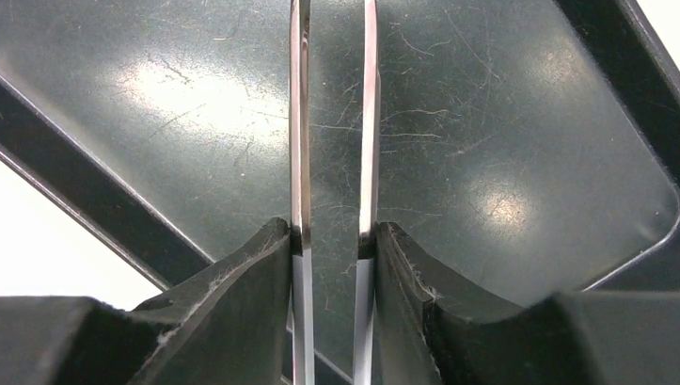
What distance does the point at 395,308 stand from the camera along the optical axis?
0.308ft

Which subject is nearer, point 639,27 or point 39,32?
point 639,27

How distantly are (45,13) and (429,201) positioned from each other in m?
0.201

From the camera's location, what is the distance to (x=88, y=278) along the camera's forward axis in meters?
0.237

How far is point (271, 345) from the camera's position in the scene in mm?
104

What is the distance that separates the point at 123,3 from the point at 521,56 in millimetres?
180

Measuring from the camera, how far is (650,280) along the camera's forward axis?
214 mm

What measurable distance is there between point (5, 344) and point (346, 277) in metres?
0.206

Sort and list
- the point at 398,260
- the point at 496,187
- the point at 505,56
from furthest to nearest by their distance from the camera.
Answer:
the point at 496,187, the point at 505,56, the point at 398,260

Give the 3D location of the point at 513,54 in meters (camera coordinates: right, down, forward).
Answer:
(0.078, -0.062, 0.182)

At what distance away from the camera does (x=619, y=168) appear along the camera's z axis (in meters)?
0.201

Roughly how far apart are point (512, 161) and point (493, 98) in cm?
3.4

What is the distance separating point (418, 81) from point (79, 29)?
157mm

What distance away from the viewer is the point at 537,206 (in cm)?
21.1

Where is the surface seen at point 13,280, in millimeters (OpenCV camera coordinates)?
(-193, 52, 240)

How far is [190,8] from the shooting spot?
17.7cm

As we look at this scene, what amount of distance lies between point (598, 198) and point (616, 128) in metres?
0.037

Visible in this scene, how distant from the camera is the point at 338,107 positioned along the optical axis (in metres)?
0.194

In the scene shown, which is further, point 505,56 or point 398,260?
point 505,56

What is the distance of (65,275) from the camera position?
0.237 m

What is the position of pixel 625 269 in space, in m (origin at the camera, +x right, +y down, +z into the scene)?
(0.156, 0.042, 0.222)

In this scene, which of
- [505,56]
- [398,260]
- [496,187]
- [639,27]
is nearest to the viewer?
[398,260]

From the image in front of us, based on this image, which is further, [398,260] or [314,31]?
[314,31]
